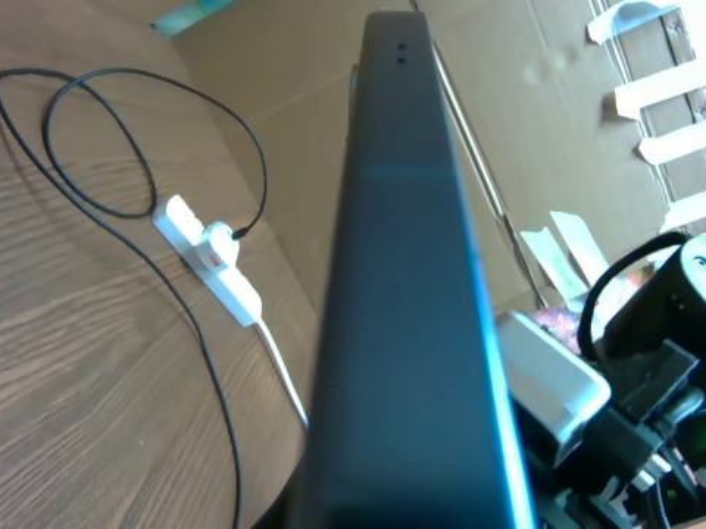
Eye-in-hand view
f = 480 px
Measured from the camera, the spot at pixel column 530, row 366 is 151mm away.
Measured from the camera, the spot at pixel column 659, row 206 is 929mm away.
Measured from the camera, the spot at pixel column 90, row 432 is 371mm away.
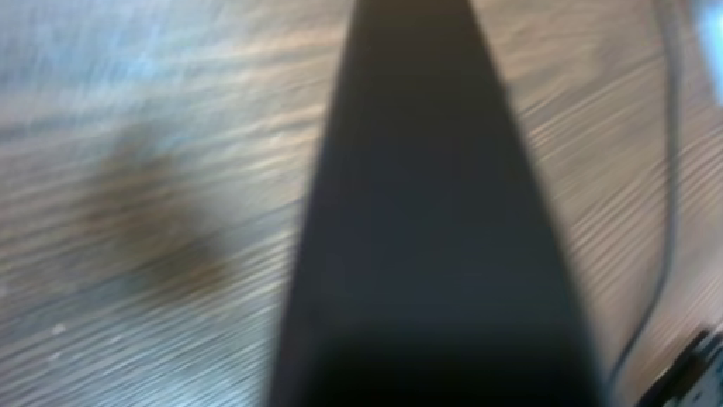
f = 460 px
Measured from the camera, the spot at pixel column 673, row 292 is 423mm away.
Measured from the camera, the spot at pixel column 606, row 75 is 339mm away.
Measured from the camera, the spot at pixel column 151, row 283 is 184mm away.
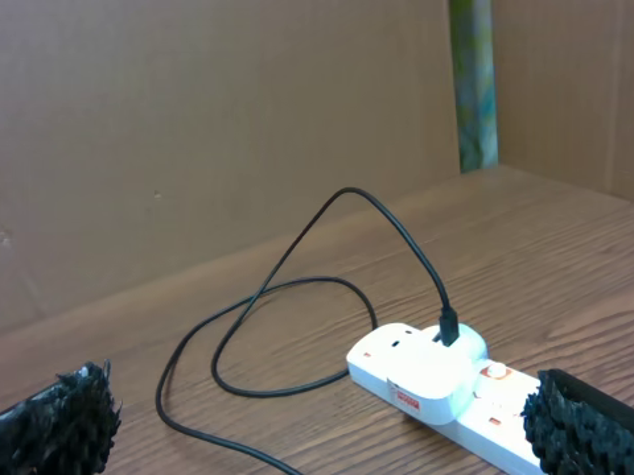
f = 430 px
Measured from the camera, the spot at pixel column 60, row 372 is 469mm away.
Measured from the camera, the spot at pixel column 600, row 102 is 528mm away.
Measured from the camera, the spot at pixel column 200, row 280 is 596mm away.
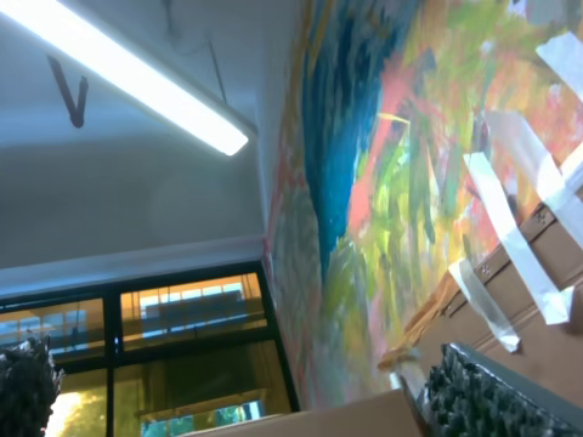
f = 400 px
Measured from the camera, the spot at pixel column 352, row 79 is 1215mm away.
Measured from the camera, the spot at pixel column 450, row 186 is 865mm away.
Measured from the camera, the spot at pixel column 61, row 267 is 3054mm away.
